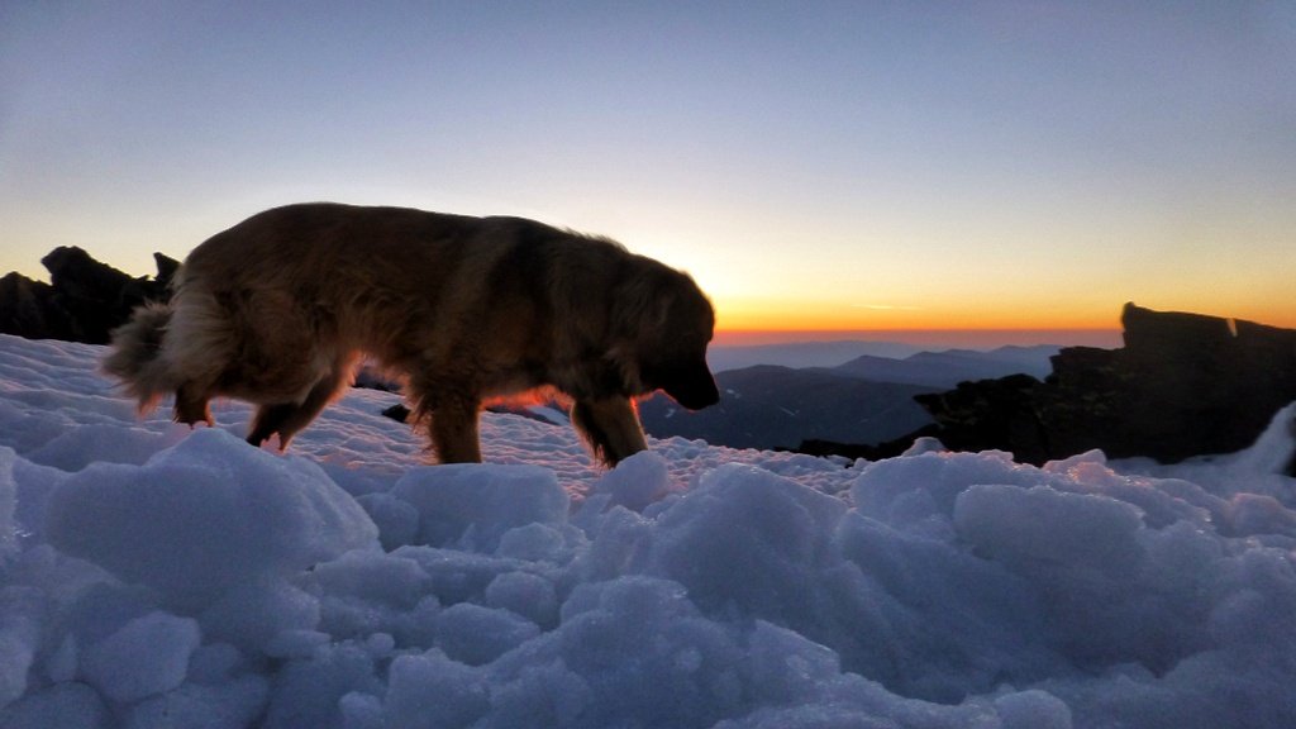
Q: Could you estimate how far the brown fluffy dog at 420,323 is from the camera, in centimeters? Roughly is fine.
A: approximately 147 cm
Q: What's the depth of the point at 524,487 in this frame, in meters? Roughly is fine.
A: approximately 0.86 m
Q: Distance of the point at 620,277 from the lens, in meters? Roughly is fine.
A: approximately 1.55 m
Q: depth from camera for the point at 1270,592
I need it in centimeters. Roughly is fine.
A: approximately 66 cm
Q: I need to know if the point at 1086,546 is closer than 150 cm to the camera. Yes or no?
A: yes
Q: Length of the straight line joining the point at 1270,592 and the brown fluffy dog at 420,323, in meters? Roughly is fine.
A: approximately 1.17 m
